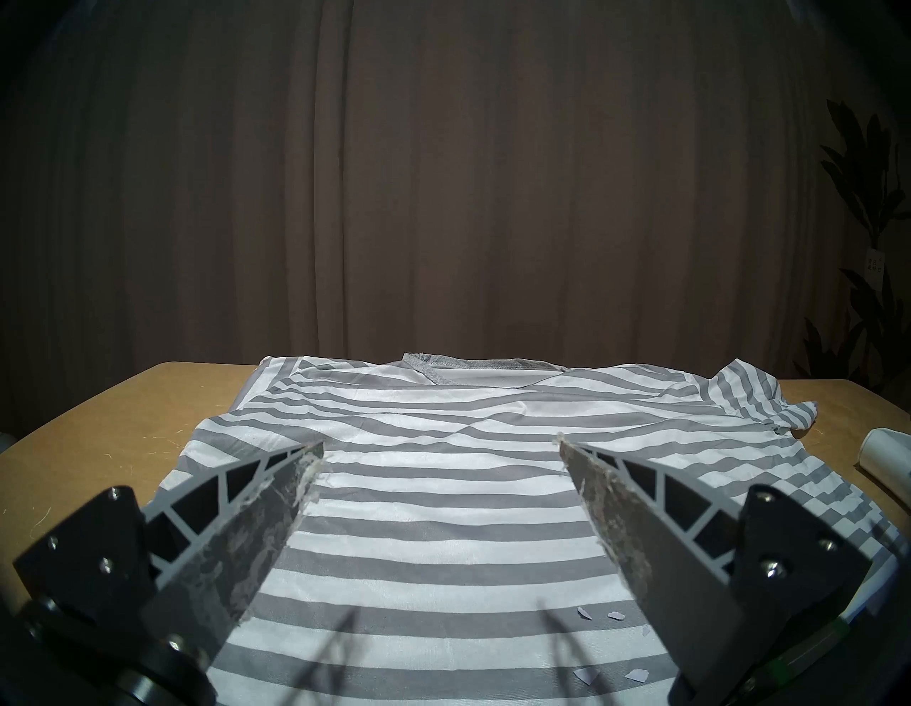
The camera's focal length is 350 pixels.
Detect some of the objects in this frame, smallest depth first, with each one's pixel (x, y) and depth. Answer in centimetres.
- striped shirt: [448, 553]; 18.4 cm
- brown curtain: [571, 183]; 94.7 cm

